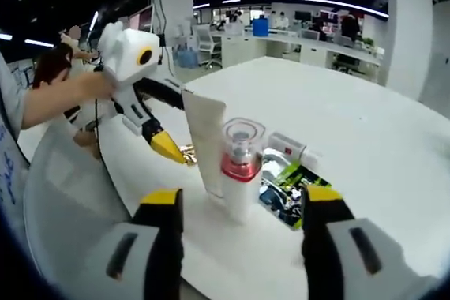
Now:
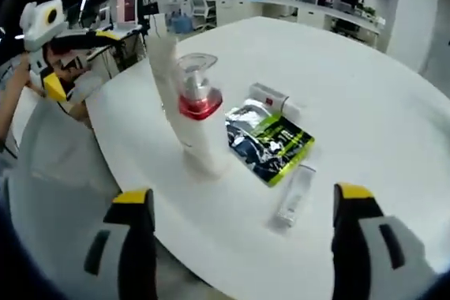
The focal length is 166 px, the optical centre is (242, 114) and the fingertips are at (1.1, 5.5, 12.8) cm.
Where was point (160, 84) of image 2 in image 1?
[198, 140]
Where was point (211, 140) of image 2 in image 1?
[248, 196]
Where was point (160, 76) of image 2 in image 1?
[199, 134]
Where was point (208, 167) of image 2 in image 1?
[238, 217]
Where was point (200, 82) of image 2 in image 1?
[247, 148]
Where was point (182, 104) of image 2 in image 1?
[225, 166]
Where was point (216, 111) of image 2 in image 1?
[257, 173]
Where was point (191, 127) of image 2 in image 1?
[231, 185]
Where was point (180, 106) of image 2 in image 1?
[222, 166]
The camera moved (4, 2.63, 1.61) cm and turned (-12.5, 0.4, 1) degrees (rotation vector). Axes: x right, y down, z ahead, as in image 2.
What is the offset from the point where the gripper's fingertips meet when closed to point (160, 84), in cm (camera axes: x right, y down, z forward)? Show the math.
In image 1: (198, 140)
Lens distortion: too large to triangulate
Estimated depth ≈ 16.8 cm
Right of the camera ≈ -9.2 cm
Down from the camera ≈ -3.4 cm
From the fingertips = (right, down, depth) - fingertips = (-9.2, -3.4, 16.8) - (1.1, 5.5, 12.8) = (-10.3, -8.9, 4.0) cm
Would the fingertips close on that exact spot? no
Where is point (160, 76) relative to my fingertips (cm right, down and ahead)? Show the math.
In image 1: (199, 134)
Lens distortion: too large to triangulate
Estimated depth ≈ 16.1 cm
Right of the camera ≈ -8.9 cm
Down from the camera ≈ -4.0 cm
From the fingertips = (right, down, depth) - fingertips = (-8.9, -4.0, 16.1) - (1.1, 5.5, 12.8) = (-10.0, -9.5, 3.3) cm
Would the fingertips close on that exact spot? no
